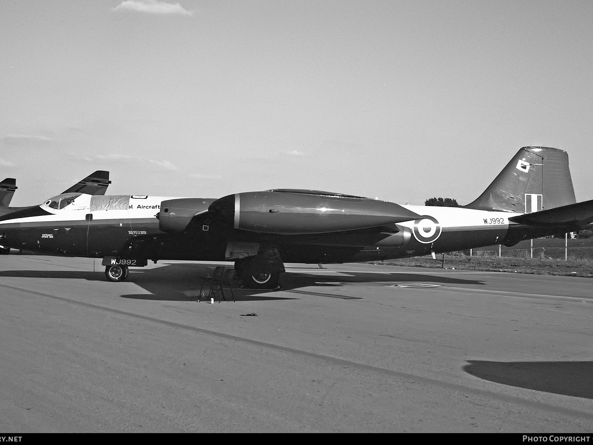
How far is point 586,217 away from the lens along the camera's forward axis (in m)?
16.8

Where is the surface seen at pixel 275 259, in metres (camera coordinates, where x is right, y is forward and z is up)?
(-0.59, 15.72, -1.06)

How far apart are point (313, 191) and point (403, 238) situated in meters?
3.39

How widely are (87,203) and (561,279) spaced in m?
17.6

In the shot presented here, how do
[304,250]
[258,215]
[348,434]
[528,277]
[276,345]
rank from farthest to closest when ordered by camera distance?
[528,277] > [304,250] > [258,215] > [276,345] > [348,434]

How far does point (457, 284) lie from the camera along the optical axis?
59.3 ft

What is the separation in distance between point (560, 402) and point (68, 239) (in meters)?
15.1

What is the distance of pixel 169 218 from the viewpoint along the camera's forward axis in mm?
15634

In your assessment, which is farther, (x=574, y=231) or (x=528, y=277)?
(x=528, y=277)

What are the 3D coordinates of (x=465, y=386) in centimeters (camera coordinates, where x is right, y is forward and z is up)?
(181, 579, -176)

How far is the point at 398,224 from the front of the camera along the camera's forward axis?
55.8 feet

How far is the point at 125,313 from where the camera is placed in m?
10.4

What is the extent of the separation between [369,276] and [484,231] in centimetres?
492

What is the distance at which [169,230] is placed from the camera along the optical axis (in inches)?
618

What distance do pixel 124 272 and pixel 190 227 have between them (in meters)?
2.88

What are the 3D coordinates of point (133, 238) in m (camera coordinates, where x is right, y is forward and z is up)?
(-4.99, 16.82, -0.51)

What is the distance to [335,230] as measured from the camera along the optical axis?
1474cm

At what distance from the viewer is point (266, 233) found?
14.6m

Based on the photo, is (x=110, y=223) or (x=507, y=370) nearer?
(x=507, y=370)

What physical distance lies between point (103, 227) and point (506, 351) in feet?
42.4

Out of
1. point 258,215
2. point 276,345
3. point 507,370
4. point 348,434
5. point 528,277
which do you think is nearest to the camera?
point 348,434

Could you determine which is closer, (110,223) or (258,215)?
(258,215)

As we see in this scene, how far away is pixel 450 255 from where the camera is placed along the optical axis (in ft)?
127
